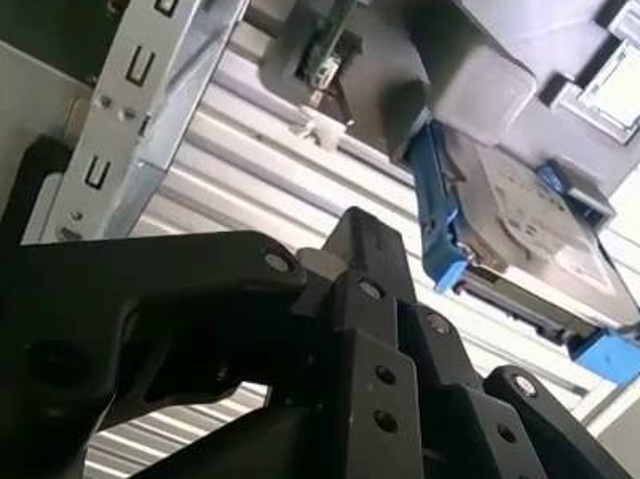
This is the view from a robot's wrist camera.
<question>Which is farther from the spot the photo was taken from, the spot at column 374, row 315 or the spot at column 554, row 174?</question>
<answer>the spot at column 554, row 174</answer>
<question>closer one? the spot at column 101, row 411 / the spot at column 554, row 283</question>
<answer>the spot at column 101, row 411</answer>
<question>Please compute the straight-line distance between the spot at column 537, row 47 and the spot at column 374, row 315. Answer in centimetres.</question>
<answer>27.4 centimetres</answer>
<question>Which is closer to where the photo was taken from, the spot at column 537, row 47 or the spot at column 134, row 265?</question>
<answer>the spot at column 134, row 265</answer>
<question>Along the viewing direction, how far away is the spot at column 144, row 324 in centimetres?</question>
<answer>8.8 centimetres</answer>
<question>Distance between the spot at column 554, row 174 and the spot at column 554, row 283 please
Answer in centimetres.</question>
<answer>12.9 centimetres</answer>
